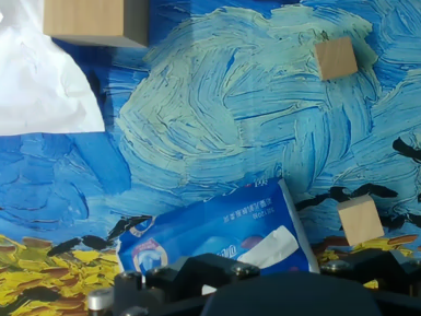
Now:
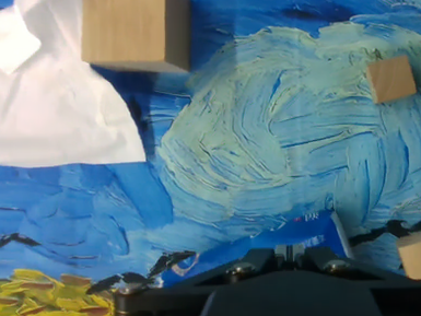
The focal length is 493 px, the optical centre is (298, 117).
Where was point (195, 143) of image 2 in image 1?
[152, 115]
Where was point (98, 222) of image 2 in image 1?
[59, 188]
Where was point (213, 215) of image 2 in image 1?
[170, 183]
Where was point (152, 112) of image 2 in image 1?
[111, 84]
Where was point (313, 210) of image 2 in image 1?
[263, 178]
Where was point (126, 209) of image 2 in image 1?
[86, 176]
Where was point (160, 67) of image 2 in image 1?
[119, 42]
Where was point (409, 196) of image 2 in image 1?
[350, 165]
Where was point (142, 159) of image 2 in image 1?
[101, 129]
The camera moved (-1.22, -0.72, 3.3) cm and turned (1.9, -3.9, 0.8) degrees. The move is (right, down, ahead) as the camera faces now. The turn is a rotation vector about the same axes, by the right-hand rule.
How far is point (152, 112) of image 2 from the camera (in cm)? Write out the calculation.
In image 1: (111, 84)
Lens distortion: small
Without the rotation = (111, 84) rotated by (-1.9, 3.9, -0.8) degrees = (148, 103)
Shift in y = 103 - 112 = -9 px, too small to triangulate
Depth ≈ 39.5 cm
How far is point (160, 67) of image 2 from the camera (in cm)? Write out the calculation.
In image 1: (119, 42)
Lens distortion: small
Without the rotation = (119, 42) rotated by (-1.9, 3.9, -0.8) degrees = (156, 62)
Shift in y = 62 - 67 = -5 px, too small to triangulate
Depth ≈ 36.7 cm
